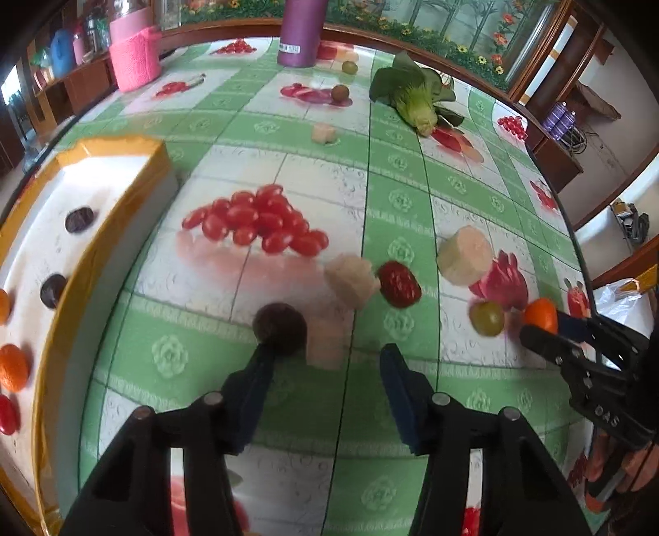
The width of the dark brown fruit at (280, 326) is 0.028 m.
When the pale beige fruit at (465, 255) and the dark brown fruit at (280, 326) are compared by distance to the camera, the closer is the dark brown fruit.
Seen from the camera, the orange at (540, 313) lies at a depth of 0.133 m.
